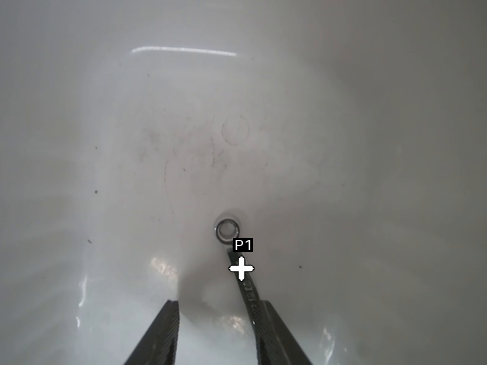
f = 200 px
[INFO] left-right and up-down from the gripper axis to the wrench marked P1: right by 1.0 centimeters, up by 1.1 centimeters
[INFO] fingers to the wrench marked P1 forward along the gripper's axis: 1.0 centimeters
